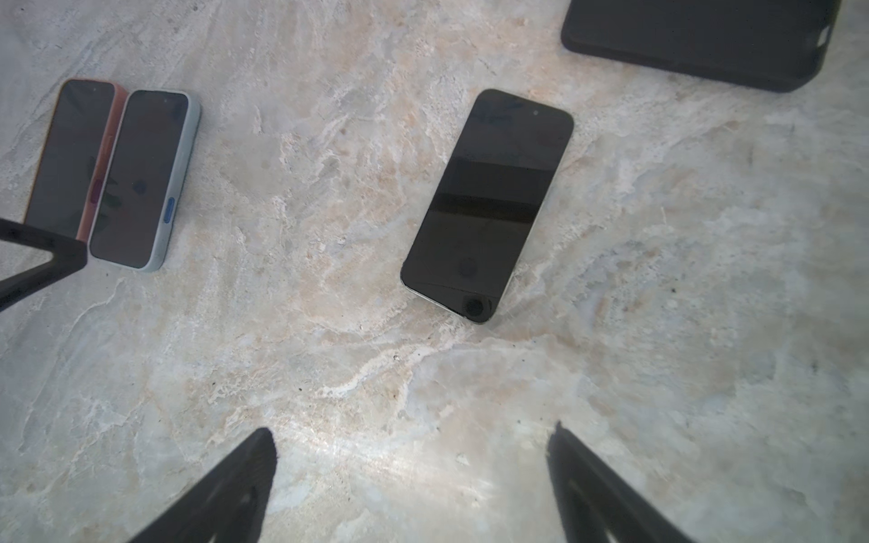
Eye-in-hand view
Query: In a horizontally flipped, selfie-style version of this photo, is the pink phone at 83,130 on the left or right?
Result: right
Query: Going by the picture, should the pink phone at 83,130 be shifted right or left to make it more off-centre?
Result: left
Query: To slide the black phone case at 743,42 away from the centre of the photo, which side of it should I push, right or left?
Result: left
